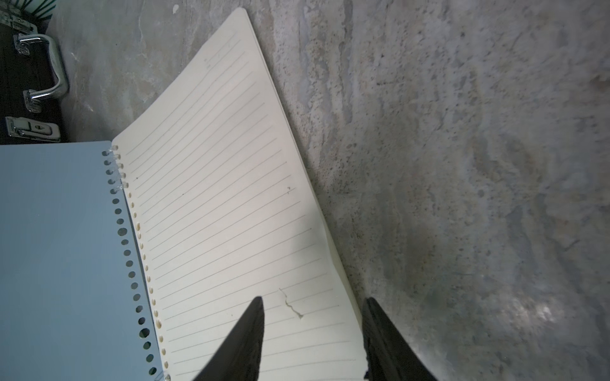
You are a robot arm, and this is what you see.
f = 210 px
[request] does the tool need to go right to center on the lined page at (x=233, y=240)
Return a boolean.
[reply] False
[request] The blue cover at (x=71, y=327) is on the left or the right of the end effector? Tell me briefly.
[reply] My answer: left.
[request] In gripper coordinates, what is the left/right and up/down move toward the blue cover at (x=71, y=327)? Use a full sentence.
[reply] Move the gripper 19.3 centimetres to the left and 8.2 centimetres down.
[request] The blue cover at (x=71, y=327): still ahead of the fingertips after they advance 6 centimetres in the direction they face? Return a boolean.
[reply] False
